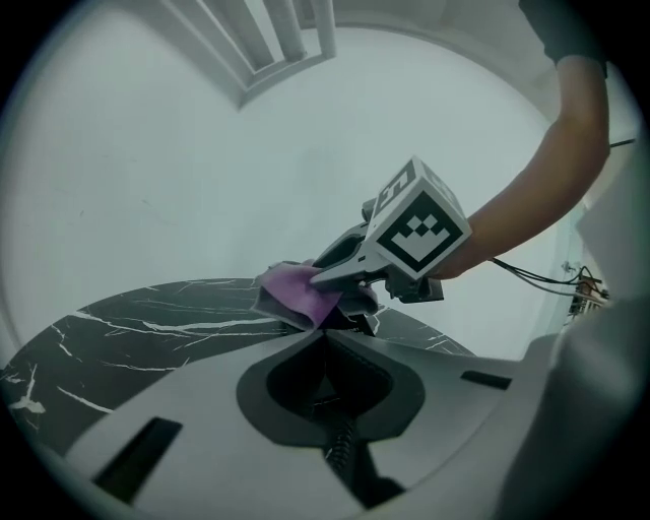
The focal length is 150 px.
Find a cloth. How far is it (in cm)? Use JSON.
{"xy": [287, 299], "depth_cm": 21.0}
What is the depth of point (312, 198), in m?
0.65
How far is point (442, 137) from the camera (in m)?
0.51
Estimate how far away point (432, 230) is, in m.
0.10
